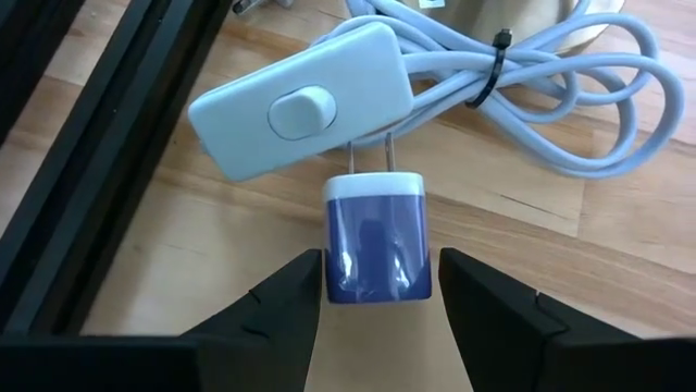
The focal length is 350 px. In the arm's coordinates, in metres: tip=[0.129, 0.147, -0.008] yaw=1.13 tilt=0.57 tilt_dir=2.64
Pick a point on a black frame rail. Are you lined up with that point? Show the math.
Black frame rail: pixel (99, 164)
Going straight down, the gripper lands at: (383, 261)
Error right in the image: about -0.086 m
Error up in the image: about 0.028 m
Image right, in the arm's axes = (cos(yaw), sin(yaw)) = (cos(1.13), sin(1.13)) = (0.427, 0.904)
Image up, in the arm's axes = (-sin(yaw), cos(yaw)) = (-0.904, 0.427)
Move = error right * image right + error up * image up = -0.086 * (0.427, 0.904) + 0.028 * (-0.904, 0.427) = (-0.062, -0.066) m
Target = tip + move = (0.129, 0.147) + (-0.062, -0.066) = (0.067, 0.081) m
Length of the move = sqrt((-0.062)^2 + (-0.066)^2) = 0.091 m
Lined up (within 0.02 m)? 0.091 >= 0.02, so no
